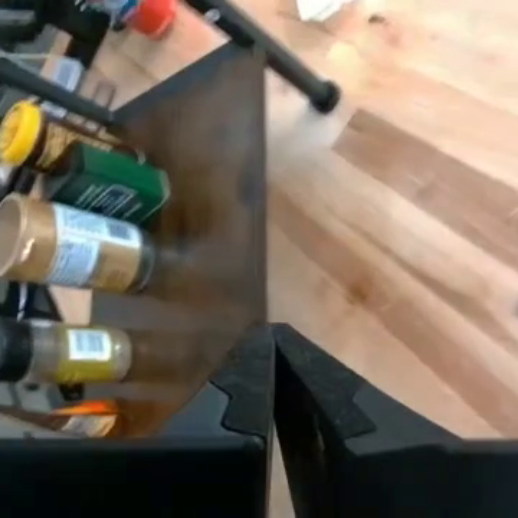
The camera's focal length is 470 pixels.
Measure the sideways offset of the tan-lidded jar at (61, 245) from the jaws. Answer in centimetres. Close to 12.3 centimetres left.
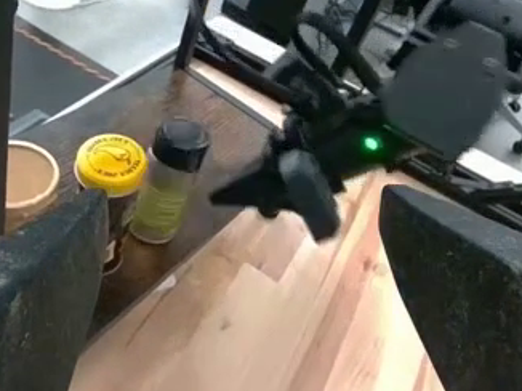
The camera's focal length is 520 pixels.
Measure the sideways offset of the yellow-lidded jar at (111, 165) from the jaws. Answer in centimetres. Close to 6.6 centimetres left.
